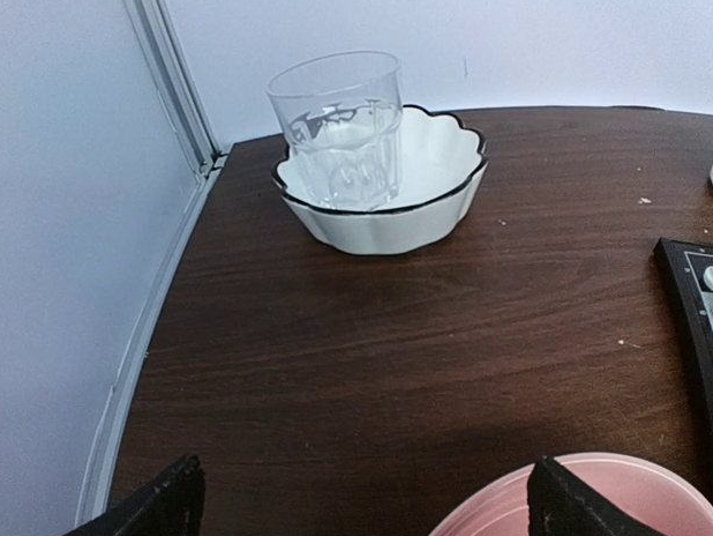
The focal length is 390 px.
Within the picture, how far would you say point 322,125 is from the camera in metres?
0.21

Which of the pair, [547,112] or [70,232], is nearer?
[70,232]

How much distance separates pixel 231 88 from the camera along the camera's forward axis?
39.1cm

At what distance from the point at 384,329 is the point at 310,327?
0.135 feet

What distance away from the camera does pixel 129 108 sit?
306 mm

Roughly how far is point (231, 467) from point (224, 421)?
2.6 centimetres

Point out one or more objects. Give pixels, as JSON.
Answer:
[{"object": "white scalloped bowl", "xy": [383, 210]}, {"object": "clear glass", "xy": [336, 126]}]

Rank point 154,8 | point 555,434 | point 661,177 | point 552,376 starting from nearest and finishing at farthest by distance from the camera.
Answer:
point 555,434
point 552,376
point 661,177
point 154,8

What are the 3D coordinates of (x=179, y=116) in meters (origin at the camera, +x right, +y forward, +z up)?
(-0.202, 0.390, 0.174)

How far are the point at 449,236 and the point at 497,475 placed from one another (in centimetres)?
15.0

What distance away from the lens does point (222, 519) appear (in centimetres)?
14.3

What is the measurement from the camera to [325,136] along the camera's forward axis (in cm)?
21.7

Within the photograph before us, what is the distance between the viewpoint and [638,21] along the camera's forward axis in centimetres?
30.0

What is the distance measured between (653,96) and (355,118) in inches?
16.77

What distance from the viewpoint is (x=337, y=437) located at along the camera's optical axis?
0.542ft

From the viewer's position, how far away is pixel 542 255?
0.723 feet

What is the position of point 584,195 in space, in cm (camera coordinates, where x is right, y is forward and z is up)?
(17.1, 25.5, 5.6)

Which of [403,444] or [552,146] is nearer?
[403,444]
